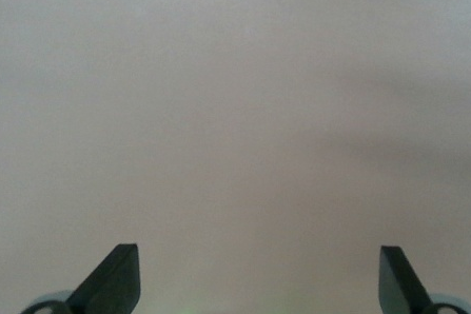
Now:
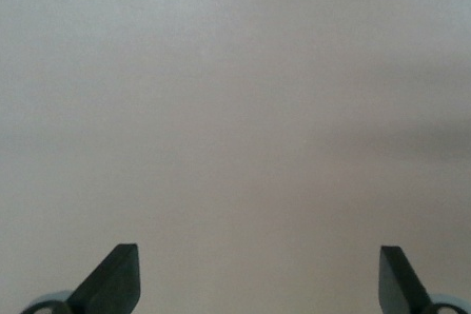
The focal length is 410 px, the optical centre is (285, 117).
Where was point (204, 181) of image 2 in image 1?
[225, 152]
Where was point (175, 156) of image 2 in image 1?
[202, 123]
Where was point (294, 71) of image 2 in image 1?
[329, 62]
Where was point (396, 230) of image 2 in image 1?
[394, 224]
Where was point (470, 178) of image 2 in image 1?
[470, 188]
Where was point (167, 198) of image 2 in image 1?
[186, 162]
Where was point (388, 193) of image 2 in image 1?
[393, 189]
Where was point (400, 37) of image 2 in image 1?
[433, 48]
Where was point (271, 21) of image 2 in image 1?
[316, 12]
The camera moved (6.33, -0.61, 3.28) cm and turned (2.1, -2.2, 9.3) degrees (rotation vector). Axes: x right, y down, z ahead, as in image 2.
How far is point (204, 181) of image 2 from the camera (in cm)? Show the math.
Match in image 1: (225, 152)
Lens distortion: small
With the camera's turn undone = (225, 152) rotated by (-2.1, 2.2, -9.3) degrees = (248, 175)
Disparity in x = 248 - 204 = 44 px
Pixels from centre = 248 - 285 = -37 px
Depth = (focal length × move right - pixels from centre × move ahead) / disparity = (410 × 6.33 - (-37) × 3.28) / 44 = (2595.3 - (-121.36)) / 44 = 2716.66 / 44 = 61.7 cm
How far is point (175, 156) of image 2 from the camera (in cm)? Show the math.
Match in image 1: (202, 123)
Lens distortion: small
With the camera's turn undone = (202, 123) rotated by (-2.1, 2.2, -9.3) degrees = (221, 150)
Disparity in x = 221 - 175 = 46 px
Pixels from centre = 221 - 285 = -64 px
Depth = (focal length × move right - pixels from centre × move ahead) / disparity = (410 × 6.33 - (-64) × 3.28) / 46 = (2595.3 - (-209.92)) / 46 = 2805.22 / 46 = 61.0 cm
